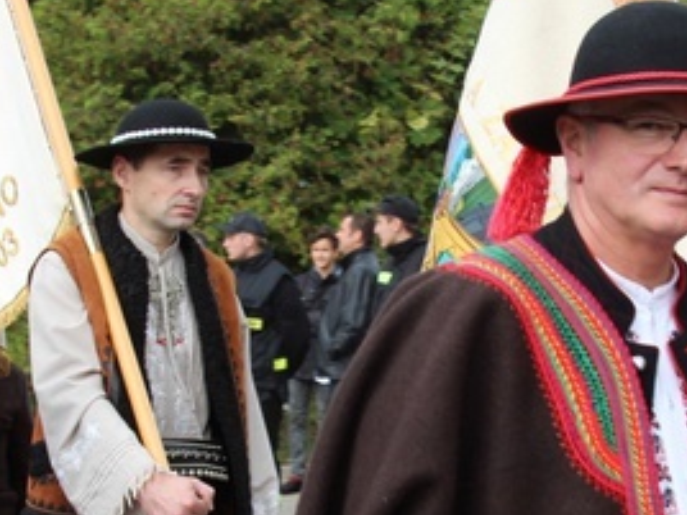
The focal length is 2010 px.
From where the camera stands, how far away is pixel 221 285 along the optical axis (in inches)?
202

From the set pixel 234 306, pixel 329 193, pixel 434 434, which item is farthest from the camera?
pixel 329 193

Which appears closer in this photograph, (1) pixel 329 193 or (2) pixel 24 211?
(2) pixel 24 211

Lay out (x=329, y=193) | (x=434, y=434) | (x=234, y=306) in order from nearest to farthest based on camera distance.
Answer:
1. (x=434, y=434)
2. (x=234, y=306)
3. (x=329, y=193)

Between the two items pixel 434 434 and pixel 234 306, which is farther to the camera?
pixel 234 306

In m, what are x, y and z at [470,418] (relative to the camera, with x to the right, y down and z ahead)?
(0.18, 0.23, 2.82)

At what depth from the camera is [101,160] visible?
5247 mm

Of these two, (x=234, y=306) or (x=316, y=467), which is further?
(x=234, y=306)

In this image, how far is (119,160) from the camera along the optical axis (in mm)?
5060

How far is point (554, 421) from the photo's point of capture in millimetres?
2819

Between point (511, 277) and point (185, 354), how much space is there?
2171mm

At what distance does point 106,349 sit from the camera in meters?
4.79

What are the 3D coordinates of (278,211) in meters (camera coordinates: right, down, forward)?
(-0.51, -0.36, 15.61)

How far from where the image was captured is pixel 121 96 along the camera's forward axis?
1513 centimetres

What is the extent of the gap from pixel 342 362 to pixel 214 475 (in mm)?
8940

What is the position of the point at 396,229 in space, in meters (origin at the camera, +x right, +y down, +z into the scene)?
(0.33, -0.18, 12.70)

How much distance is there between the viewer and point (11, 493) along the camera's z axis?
6.69 m

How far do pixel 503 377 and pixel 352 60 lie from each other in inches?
514

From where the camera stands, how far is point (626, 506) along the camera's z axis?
9.17 feet

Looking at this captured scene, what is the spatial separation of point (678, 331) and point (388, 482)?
0.60m

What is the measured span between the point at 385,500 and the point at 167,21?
12.3 metres

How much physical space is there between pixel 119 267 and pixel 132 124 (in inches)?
13.8

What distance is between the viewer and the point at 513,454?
2.80 meters
